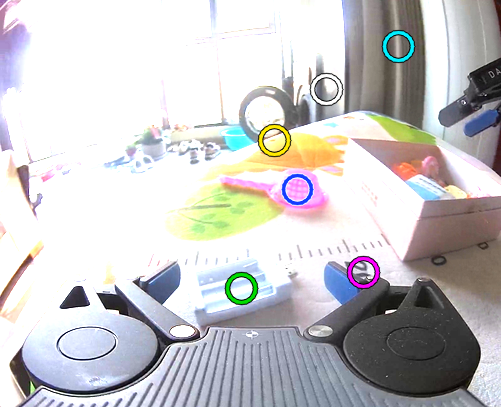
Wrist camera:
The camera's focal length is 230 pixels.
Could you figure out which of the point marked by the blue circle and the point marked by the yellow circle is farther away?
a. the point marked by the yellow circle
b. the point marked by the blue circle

a

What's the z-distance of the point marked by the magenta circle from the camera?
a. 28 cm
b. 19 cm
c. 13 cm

b

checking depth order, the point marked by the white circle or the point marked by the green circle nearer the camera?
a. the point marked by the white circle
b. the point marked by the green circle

b

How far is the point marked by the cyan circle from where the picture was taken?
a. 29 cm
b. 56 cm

b

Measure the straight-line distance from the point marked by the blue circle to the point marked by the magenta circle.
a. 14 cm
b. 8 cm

a

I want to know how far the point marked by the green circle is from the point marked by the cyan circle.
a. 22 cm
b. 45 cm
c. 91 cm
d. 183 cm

c

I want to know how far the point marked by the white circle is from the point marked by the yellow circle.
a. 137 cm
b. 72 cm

b

